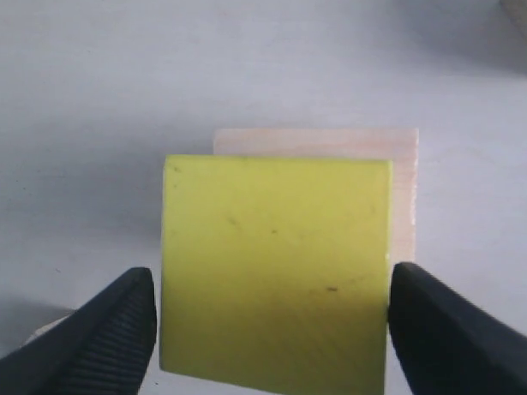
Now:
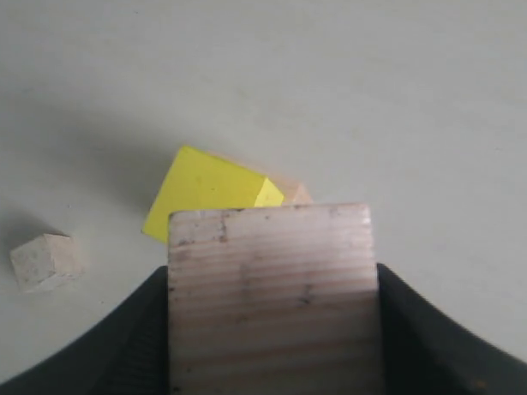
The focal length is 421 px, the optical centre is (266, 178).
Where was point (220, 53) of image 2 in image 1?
out of view
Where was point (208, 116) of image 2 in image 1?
[193, 68]
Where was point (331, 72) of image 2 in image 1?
out of view
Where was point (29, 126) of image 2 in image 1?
out of view
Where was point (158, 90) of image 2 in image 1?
[105, 59]
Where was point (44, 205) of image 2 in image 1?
[28, 277]
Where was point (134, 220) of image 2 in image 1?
[154, 258]
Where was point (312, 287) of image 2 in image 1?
moved
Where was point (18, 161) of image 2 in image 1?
out of view
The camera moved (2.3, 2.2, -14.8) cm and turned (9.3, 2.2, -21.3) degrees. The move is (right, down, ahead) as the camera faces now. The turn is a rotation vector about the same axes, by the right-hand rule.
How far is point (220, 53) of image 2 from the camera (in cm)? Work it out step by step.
Match in image 1: out of view, so can't triangulate
Depth ~ 43.6 cm
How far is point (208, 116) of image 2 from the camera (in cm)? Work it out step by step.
Match in image 1: (193, 68)
Lens distortion: small
Without the rotation = (193, 68) rotated by (-9.3, -2.2, 21.3) degrees = (211, 116)
Shift in x = 211 - 208 = 3 px, too small to triangulate
Depth ~ 42.2 cm
